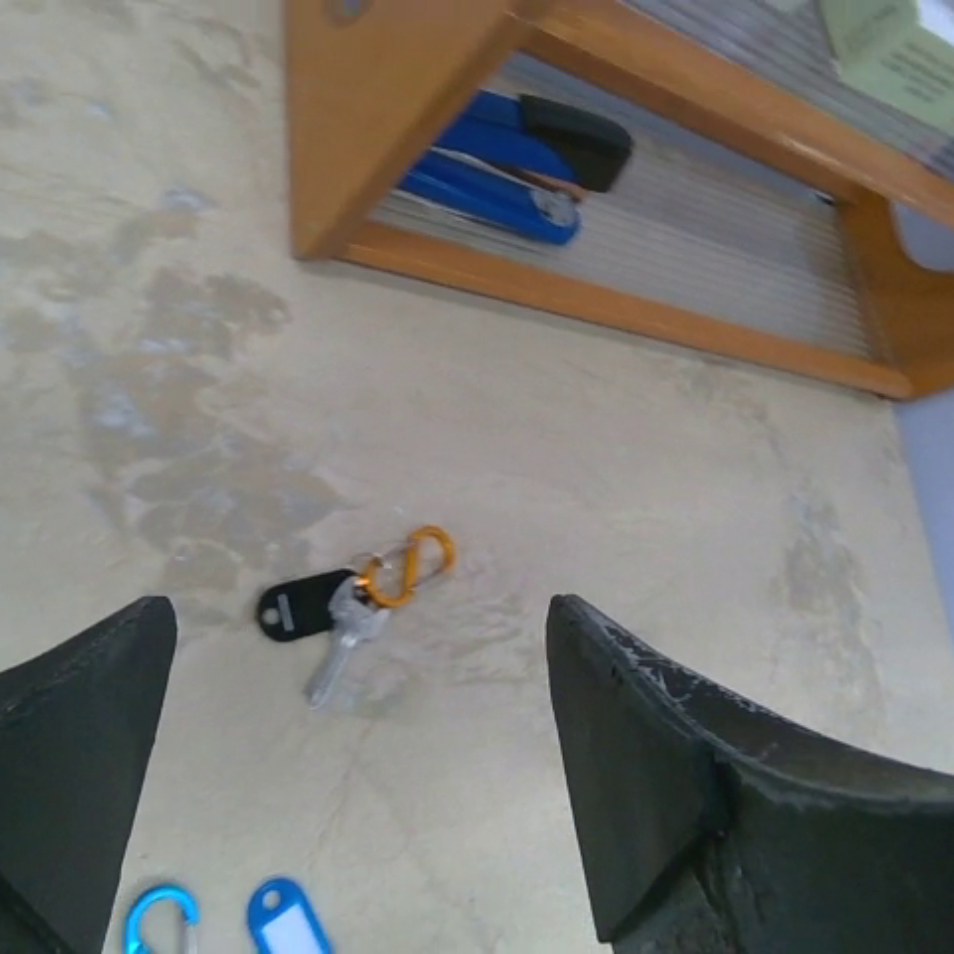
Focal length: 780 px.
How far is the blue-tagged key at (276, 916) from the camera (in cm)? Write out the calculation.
True size ≈ 2.4 cm
Opposite edges: (247, 916), (315, 916)
Size in the image = 315 - 247 = 68 px
Depth = focal length · true size / size in the image = 780 · 2.4 / 68 = 27.5 cm
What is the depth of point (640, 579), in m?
0.40
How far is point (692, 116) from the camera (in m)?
0.53
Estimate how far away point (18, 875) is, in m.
0.09
